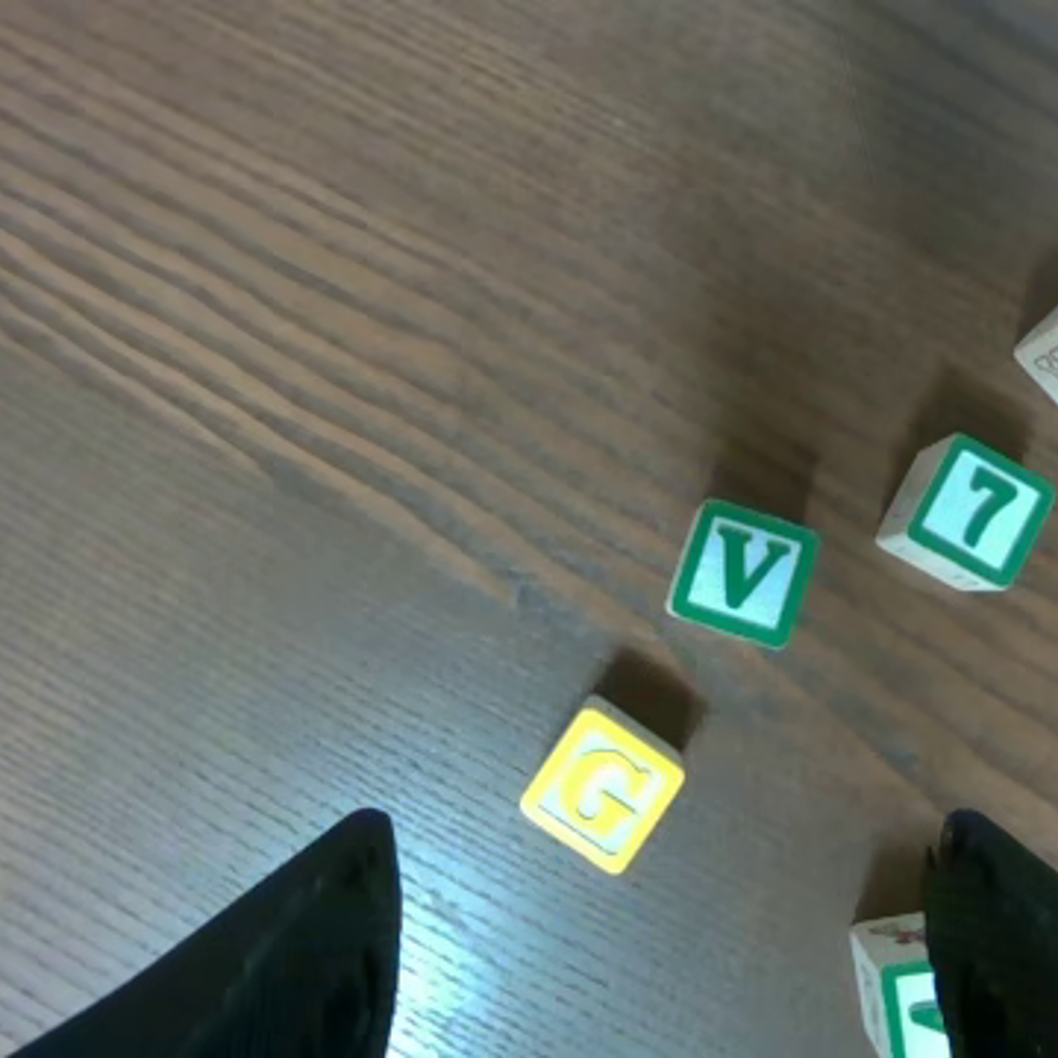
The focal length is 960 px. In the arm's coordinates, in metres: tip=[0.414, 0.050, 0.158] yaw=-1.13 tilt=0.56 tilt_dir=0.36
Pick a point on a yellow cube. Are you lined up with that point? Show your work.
Yellow cube: at (606, 783)
Where the gripper would land: (622, 726)
Error right in the image ≈ -0.003 m
Error up in the image ≈ -0.014 m
Image right, in the arm's axes = (cos(yaw), sin(yaw)) = (cos(-1.13), sin(-1.13)) = (0.427, -0.904)
Image up, in the arm's axes = (-sin(yaw), cos(yaw)) = (0.904, 0.427)
Move = error right × image right + error up × image up = -0.003 × (0.427, -0.904) + (-0.014) × (0.904, 0.427) = (-0.014, -0.003) m
Target = tip + move = (0.414, 0.050) + (-0.014, -0.003) = (0.400, 0.047) m
Length of the move = √((-0.014)² + (-0.003)²) = 0.014 m
Lined up (within 0.02 m)? 0.014 < 0.02, so yes
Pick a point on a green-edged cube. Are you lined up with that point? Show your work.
Green-edged cube: at (974, 504)
Where the gripper would land: (622, 726)
Error right in the image ≈ 0.086 m
Error up in the image ≈ 0.055 m
Image right, in the arm's axes = (cos(yaw), sin(yaw)) = (cos(-1.13), sin(-1.13)) = (0.427, -0.904)
Image up, in the arm's axes = (-sin(yaw), cos(yaw)) = (0.904, 0.427)
Move = error right × image right + error up × image up = 0.086 × (0.427, -0.904) + 0.055 × (0.904, 0.427) = (0.086, -0.054) m
Target = tip + move = (0.414, 0.050) + (0.086, -0.054) = (0.500, -0.004) m
Length of the move = √(0.086² + (-0.054)²) = 0.102 m
Lined up (within 0.02 m)? 0.102 ≥ 0.02, so no
